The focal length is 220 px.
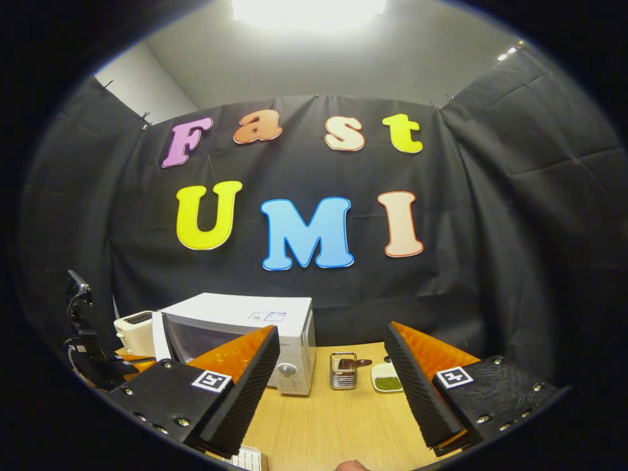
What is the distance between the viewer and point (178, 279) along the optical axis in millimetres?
745

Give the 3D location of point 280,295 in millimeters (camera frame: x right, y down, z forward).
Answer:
(-126, 252, 746)

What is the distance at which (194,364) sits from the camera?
79 millimetres

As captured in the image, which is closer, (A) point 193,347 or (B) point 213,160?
(A) point 193,347

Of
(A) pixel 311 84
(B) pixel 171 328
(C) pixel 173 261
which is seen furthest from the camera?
(A) pixel 311 84

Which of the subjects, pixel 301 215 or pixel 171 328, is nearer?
pixel 171 328

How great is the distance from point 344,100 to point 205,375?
1196 mm

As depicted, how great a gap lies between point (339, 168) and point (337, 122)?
0.288 metres

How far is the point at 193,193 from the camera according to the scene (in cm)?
78.7

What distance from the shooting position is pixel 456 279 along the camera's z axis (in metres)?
0.700

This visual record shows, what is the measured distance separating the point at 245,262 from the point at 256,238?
0.367 ft

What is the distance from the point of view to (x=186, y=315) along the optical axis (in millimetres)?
428

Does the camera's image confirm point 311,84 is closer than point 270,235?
No

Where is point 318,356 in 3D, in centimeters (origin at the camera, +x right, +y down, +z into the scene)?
(0.6, 47.3, 60.9)

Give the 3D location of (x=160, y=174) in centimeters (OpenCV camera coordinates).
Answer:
(-77.8, -34.9, 80.3)

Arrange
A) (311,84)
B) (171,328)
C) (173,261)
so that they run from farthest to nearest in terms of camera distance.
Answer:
(311,84)
(173,261)
(171,328)

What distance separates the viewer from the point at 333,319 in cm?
72.7

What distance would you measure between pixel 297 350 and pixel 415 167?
2.922 ft

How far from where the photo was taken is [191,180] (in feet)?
2.613

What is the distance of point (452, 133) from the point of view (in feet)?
2.482

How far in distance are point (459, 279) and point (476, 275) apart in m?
0.082

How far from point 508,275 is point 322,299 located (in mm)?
720

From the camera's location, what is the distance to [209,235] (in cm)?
76.5
